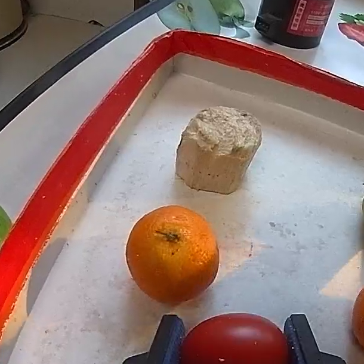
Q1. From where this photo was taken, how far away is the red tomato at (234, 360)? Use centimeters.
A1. Around 10.1 centimeters.

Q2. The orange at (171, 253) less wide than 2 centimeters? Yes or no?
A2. No

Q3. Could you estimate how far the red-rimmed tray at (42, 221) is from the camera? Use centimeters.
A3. Approximately 12.7 centimeters.

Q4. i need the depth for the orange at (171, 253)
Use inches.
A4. Estimated at 4.8 inches.

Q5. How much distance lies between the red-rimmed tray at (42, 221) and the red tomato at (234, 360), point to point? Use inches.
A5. Straight line: 3.4 inches.

